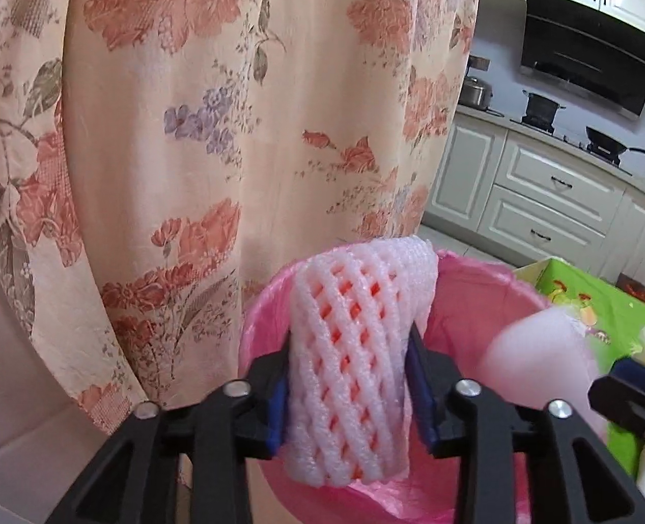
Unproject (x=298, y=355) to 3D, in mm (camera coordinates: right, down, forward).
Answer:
(-8, 29, 94)

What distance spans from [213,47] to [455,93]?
20.73 inches

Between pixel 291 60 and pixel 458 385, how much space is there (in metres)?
0.271

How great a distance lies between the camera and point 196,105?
0.159 metres

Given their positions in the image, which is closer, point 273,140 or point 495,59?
point 273,140

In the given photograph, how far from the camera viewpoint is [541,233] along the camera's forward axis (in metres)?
1.415

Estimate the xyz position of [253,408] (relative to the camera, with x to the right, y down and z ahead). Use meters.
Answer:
(-0.020, 0.040, 0.078)

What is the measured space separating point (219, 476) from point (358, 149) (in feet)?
1.063

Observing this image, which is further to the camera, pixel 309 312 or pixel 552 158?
pixel 552 158

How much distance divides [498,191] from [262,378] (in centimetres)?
177.1

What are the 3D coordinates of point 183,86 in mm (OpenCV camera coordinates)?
(-81, -98, 145)

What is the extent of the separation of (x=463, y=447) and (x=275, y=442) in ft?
0.155

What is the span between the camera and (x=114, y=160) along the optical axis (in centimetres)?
13.7

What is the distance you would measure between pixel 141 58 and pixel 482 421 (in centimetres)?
20.4

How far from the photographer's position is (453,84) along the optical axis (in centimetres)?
49.1

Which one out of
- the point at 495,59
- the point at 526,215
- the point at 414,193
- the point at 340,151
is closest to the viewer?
the point at 340,151

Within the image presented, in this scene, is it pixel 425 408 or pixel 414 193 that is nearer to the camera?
pixel 425 408

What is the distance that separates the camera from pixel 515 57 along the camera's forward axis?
1474 mm

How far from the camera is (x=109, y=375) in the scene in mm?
165

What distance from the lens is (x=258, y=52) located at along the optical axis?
206 mm

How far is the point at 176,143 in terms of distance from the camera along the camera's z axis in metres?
0.161

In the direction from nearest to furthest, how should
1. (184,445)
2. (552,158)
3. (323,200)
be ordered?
1. (184,445)
2. (323,200)
3. (552,158)

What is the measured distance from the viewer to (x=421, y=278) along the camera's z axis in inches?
4.60
